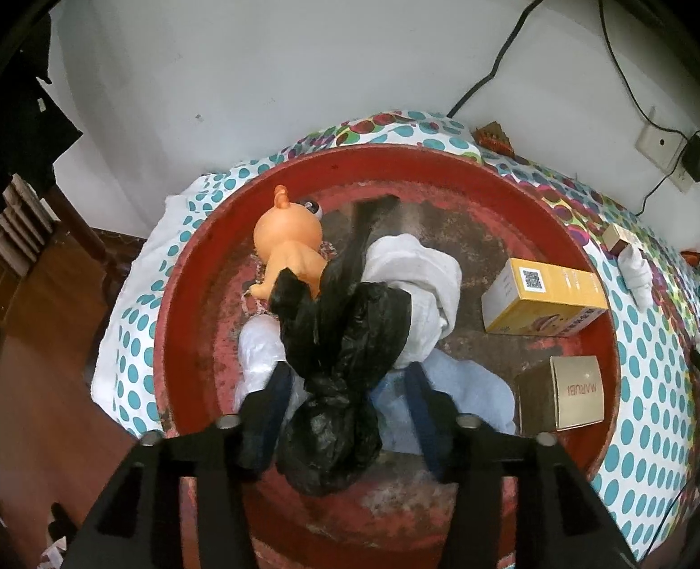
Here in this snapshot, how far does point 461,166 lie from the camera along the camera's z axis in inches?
9.04

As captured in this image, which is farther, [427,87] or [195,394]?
[427,87]

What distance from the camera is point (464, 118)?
31.1 centimetres

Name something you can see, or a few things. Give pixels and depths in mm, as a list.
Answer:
- black plastic bag (336, 352): 108 mm
- red basin (192, 316): 163 mm

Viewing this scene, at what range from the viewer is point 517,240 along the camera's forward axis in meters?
0.223

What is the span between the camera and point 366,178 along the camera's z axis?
0.252m

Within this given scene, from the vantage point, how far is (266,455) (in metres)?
0.069

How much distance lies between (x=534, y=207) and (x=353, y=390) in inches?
8.75

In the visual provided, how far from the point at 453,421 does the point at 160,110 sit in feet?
2.199

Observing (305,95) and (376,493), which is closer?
(376,493)

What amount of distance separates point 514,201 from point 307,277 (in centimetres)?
20.3

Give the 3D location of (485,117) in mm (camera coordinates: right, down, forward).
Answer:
(186, -233, 297)

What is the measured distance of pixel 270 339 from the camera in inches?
5.23

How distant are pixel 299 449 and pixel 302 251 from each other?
104mm

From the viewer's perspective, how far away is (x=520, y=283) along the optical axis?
0.456 ft

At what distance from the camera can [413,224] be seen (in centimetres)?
22.9

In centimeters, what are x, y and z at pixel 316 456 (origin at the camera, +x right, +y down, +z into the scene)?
(-1.3, 6.6, 9.1)

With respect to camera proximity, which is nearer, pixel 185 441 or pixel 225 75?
pixel 185 441
